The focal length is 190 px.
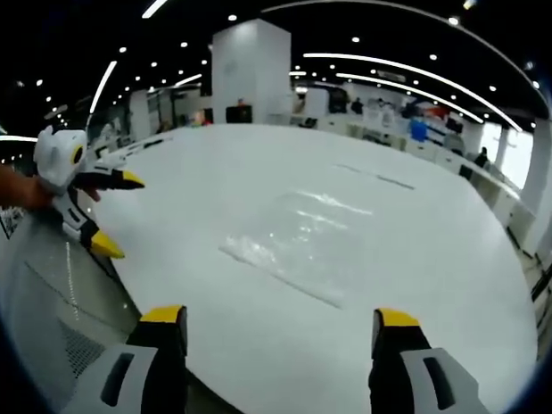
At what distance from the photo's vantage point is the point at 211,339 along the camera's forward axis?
135mm

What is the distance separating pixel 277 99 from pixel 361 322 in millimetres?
2904

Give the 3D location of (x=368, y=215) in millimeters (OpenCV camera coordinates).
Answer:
(172, 14, 320)

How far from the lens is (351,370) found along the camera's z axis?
0.108 m

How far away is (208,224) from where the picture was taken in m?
0.286

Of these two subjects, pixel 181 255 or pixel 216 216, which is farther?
pixel 216 216

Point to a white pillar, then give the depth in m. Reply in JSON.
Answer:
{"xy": [251, 75], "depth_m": 2.114}

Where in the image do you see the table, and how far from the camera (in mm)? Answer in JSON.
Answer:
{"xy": [420, 258], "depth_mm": 221}

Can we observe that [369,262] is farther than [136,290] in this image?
Yes

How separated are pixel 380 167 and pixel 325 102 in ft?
6.210

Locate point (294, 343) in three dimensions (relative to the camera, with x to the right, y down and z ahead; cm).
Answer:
(1.7, 12.3, 13.7)

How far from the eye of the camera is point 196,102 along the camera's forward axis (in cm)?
401.9

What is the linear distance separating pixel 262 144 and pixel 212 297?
0.662m

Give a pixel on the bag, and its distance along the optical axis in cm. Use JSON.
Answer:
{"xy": [300, 244], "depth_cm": 25.3}

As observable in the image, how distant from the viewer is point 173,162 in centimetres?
57.1

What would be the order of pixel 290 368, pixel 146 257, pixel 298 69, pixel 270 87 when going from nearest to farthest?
pixel 290 368, pixel 146 257, pixel 270 87, pixel 298 69

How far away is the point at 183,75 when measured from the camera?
3.607 metres

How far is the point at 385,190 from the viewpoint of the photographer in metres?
0.418

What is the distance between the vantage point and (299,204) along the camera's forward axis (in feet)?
1.124

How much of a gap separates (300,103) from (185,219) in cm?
250.7
